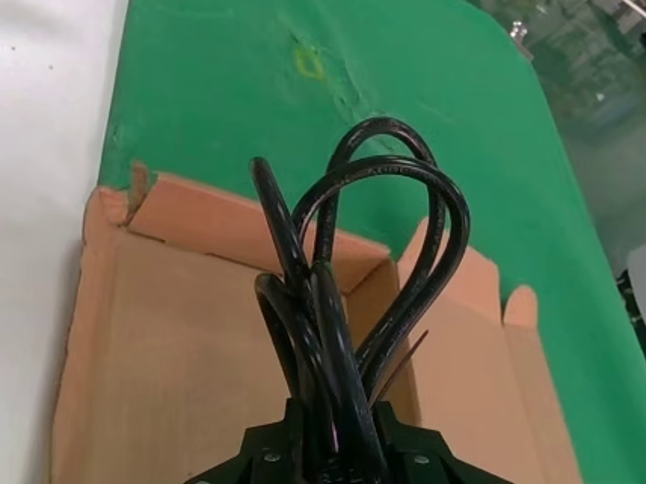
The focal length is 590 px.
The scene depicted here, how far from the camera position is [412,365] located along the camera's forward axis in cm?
38.4

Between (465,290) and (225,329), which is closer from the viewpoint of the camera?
(225,329)

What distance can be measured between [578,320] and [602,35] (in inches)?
164.20

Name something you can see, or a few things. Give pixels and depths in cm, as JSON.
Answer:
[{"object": "empty box", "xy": [177, 355], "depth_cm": 34.5}]

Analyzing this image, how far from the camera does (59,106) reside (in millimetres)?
384

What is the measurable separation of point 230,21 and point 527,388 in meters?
0.415

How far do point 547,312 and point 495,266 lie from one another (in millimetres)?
102

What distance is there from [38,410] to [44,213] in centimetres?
11.5

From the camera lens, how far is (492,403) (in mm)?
470

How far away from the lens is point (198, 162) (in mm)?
424

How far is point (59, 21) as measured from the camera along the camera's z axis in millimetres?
417

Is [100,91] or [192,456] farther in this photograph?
[100,91]

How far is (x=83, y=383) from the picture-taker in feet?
0.959

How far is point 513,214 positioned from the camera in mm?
645

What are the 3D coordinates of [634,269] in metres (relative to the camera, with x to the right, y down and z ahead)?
(1.120, 0.096, 2.170)

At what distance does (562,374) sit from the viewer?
0.562 metres

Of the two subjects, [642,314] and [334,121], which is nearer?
[334,121]

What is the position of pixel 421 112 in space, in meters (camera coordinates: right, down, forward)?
(0.106, -0.140, 0.633)
